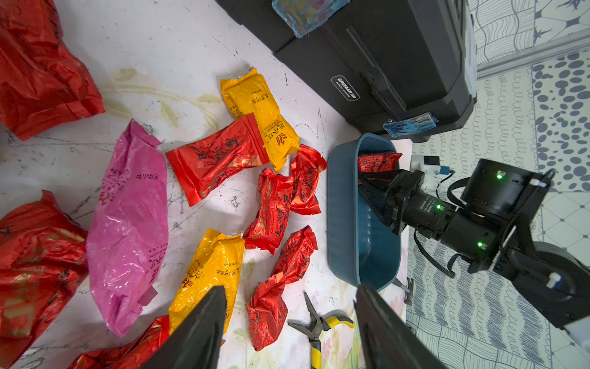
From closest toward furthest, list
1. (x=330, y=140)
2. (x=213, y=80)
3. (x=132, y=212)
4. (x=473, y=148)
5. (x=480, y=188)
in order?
(x=132, y=212)
(x=213, y=80)
(x=480, y=188)
(x=330, y=140)
(x=473, y=148)

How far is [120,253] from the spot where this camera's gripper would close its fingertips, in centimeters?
11.7

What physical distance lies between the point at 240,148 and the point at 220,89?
0.076 m

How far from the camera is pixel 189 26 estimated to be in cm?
22.1

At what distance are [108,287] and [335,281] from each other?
0.329 metres

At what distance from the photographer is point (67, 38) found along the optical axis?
0.161 meters

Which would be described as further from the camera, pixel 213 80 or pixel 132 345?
pixel 213 80

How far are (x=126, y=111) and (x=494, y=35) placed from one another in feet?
2.630

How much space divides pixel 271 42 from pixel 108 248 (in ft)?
0.886

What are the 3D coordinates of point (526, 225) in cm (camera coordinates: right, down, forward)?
(27.2, 5.0, 23.8)

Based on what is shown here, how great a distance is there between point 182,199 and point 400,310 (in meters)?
0.612

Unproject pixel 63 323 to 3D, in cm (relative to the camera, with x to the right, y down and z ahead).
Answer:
(-16.9, 10.0, 15.3)

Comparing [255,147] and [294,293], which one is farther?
[294,293]

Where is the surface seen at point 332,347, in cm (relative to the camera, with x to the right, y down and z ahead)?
(7.3, 27.5, 36.1)

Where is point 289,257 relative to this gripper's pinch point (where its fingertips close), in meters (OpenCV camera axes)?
(-0.003, 0.040, 0.162)

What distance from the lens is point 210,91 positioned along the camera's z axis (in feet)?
0.769

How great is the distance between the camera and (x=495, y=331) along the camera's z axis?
1.656ft

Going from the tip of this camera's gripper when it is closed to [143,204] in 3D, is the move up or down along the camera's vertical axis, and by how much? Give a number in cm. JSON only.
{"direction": "up", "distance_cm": 3.3}

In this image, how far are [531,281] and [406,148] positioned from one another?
0.462 metres

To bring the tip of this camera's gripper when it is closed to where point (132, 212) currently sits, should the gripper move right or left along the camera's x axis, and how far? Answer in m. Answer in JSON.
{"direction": "left", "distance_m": 0.111}

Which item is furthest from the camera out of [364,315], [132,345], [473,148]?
[473,148]

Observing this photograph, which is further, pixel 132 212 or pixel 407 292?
pixel 407 292

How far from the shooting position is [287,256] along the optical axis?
259 millimetres

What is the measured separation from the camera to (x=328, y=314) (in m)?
0.356

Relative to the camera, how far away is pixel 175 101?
0.210m

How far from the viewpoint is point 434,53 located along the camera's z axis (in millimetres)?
238

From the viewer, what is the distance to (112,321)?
135mm
